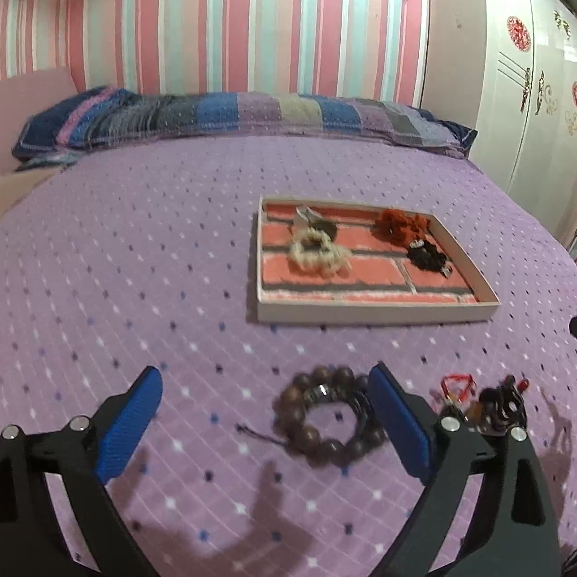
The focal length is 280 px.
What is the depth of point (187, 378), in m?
0.237
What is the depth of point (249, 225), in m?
0.432
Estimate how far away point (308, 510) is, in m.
0.154
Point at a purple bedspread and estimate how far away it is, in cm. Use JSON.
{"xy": [119, 270], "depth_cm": 35.5}
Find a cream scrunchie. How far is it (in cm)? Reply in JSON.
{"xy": [331, 258], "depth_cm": 33.9}
